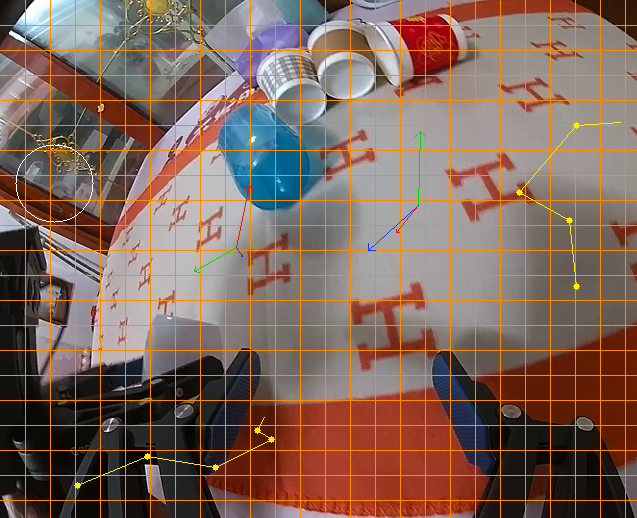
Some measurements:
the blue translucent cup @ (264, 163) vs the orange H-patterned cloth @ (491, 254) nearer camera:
The orange H-patterned cloth
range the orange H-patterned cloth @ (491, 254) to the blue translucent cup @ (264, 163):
16.7 cm
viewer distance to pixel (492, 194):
14.6 cm
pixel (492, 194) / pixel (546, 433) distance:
14.0 cm
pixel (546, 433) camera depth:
5.0 cm
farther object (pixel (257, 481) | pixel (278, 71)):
Pixel (278, 71)
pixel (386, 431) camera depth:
13.0 cm
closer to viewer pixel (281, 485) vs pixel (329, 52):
Pixel (281, 485)
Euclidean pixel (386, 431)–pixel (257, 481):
11.5 cm
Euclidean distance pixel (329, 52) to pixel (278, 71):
5.8 cm
